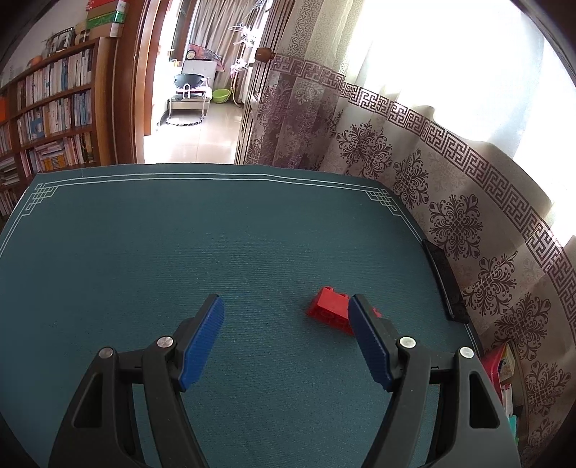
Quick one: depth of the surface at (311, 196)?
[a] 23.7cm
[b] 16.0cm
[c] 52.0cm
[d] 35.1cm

d

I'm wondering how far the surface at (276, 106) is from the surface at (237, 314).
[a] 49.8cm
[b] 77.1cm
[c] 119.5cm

a

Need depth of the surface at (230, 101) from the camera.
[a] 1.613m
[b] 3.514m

b

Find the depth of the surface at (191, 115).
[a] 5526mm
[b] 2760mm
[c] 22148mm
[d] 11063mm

b

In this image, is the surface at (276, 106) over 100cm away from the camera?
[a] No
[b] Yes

a

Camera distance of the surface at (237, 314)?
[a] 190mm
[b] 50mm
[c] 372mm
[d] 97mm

a

